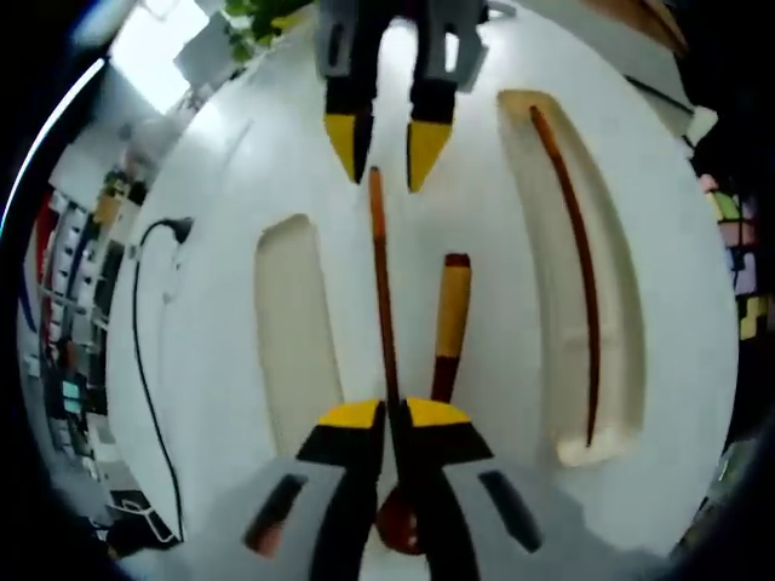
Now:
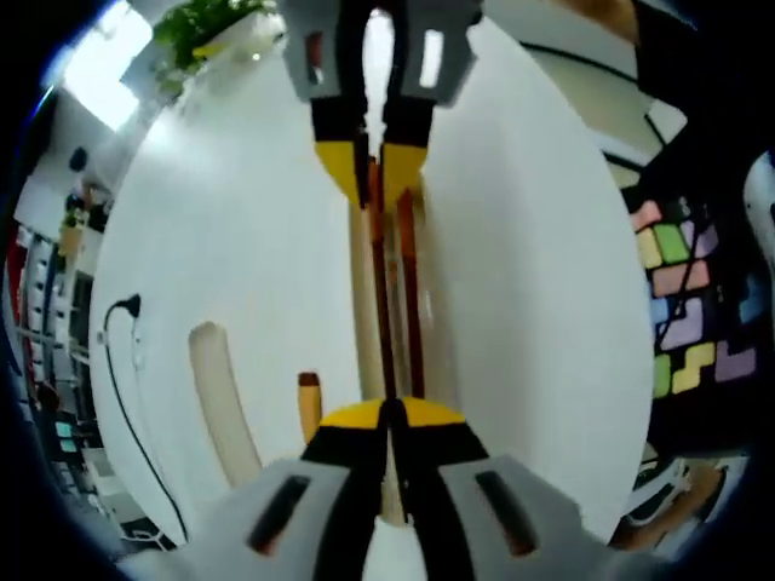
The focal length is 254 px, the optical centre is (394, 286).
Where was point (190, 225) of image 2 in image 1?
[278, 143]
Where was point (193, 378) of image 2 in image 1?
[252, 292]
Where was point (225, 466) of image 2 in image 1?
[271, 418]
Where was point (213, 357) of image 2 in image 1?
[296, 258]
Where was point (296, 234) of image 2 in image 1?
hidden
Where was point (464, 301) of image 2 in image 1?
[605, 201]
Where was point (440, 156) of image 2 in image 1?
hidden
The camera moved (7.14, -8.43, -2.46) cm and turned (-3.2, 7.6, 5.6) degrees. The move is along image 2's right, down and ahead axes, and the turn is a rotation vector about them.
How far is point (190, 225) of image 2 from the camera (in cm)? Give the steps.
In image 1: (278, 143)
Lens distortion: too large to triangulate
Estimated depth ≈ 22.6 cm
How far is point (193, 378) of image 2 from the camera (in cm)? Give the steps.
In image 1: (252, 292)
Lens distortion: too large to triangulate
Estimated depth ≈ 18.0 cm
